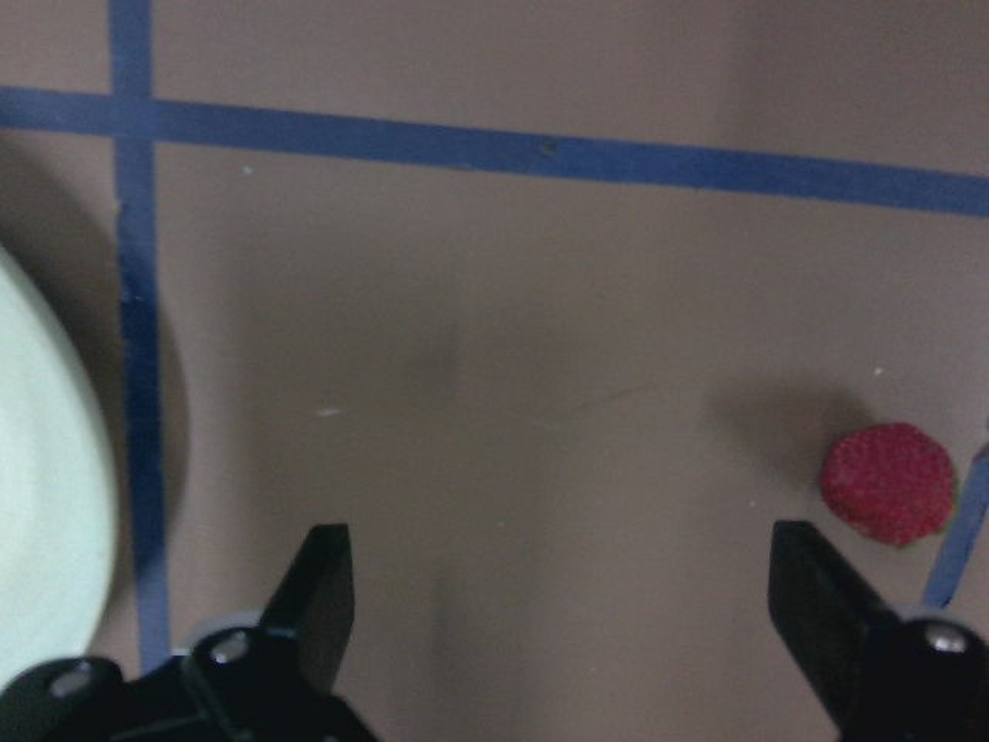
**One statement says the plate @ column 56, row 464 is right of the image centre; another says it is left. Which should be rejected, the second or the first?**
The first

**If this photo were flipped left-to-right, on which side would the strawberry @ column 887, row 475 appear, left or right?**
Left

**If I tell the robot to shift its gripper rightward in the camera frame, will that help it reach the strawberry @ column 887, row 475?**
Yes

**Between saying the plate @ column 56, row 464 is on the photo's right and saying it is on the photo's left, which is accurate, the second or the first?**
The second

